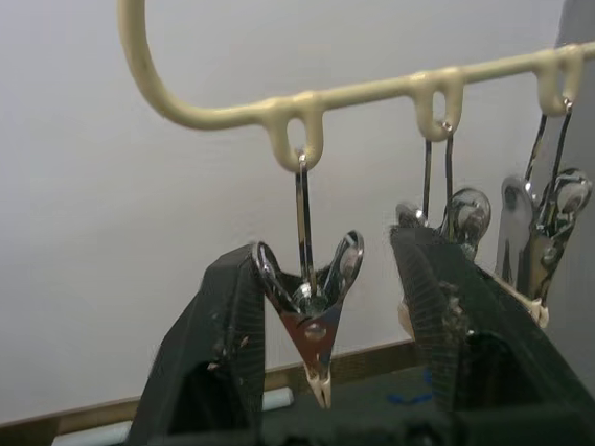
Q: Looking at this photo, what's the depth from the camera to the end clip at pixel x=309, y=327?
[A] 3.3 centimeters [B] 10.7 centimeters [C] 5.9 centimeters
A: B
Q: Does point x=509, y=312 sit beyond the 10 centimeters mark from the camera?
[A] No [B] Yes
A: A
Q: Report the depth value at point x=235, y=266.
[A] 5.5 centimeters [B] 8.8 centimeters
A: B
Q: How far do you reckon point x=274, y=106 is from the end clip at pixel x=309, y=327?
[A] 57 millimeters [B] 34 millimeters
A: A
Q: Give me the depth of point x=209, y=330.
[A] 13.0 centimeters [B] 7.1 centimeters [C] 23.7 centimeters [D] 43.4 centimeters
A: B
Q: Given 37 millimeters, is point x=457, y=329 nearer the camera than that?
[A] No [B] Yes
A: A
